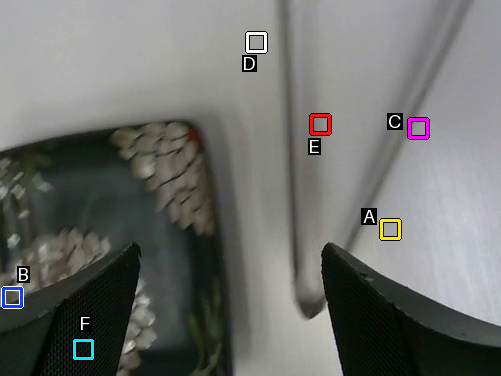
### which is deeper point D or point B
Point B.

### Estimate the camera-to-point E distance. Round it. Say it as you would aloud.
Twenty-five centimetres.

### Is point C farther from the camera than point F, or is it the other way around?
Point C.

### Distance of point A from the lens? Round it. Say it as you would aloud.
Twenty-four centimetres.

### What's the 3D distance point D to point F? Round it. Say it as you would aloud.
Twenty-two centimetres.

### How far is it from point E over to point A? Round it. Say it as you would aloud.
Eight centimetres.

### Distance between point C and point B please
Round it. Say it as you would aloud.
Thirty-two centimetres.

